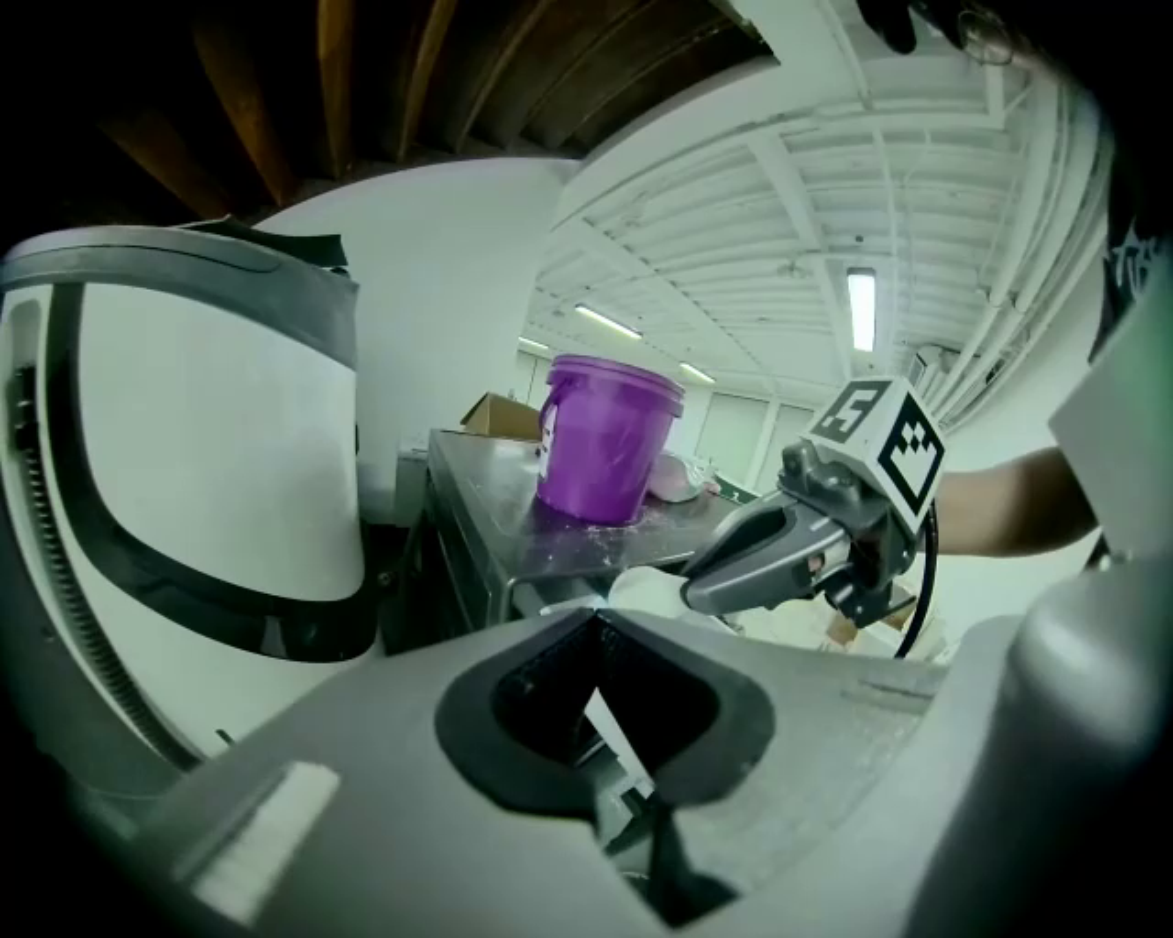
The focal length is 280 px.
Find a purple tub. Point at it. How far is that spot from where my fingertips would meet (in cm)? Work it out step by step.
Where the fingertips would meet: at (608, 597), depth ≈ 11.0 cm
Purple tub: at (609, 414), depth ≈ 26.6 cm
Ahead = object depth - fingertip depth = 26.6 - 11.0 = 15.6 cm
Right of the fingertips ≈ 1.2 cm
Down from the fingertips ≈ -10.8 cm
Straight-line distance = sqrt(ahead^2 + right^2 + down^2) = sqrt(15.6^2 + 1.2^2 + (-10.8)^2) = 19.0 cm
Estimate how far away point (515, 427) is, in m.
1.151
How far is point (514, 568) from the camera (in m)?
0.177
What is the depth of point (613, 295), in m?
3.327
